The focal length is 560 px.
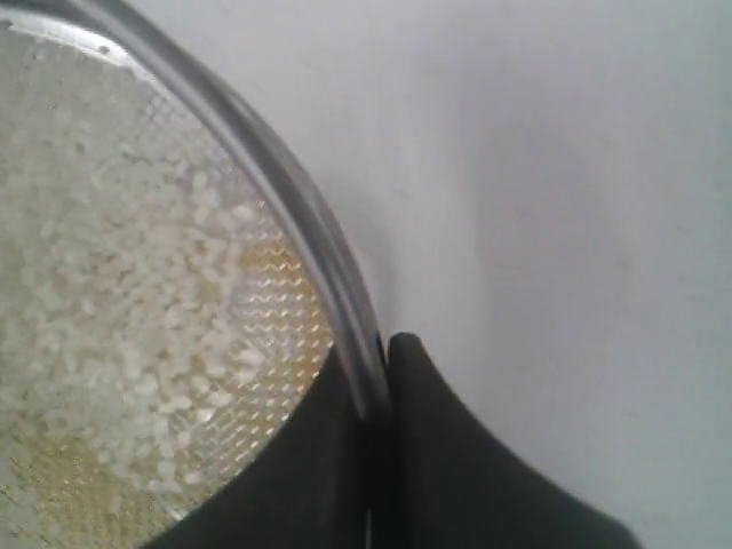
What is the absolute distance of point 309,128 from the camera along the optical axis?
0.609ft

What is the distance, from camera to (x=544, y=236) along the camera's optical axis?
179mm

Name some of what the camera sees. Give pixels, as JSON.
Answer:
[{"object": "sieve", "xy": [287, 206]}]

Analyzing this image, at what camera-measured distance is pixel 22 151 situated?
5.47 inches

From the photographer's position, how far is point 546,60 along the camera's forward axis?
0.172 metres

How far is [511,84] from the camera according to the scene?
0.572 feet

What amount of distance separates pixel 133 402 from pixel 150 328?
2.0 cm

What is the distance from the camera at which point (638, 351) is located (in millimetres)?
177

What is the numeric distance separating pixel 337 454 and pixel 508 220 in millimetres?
118

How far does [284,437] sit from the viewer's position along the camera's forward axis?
0.084 metres

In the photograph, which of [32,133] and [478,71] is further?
[478,71]

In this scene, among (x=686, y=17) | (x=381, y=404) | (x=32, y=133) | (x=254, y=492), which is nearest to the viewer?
(x=254, y=492)

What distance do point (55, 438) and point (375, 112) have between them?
0.429ft

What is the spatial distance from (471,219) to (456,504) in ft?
0.407

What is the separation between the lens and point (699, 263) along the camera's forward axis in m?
0.172

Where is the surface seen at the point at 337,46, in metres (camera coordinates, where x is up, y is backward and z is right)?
(0.064, -0.180, -0.008)

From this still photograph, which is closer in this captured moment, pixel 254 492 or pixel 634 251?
pixel 254 492

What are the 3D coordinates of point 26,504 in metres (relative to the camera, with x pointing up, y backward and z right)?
(-0.070, -0.155, -0.092)
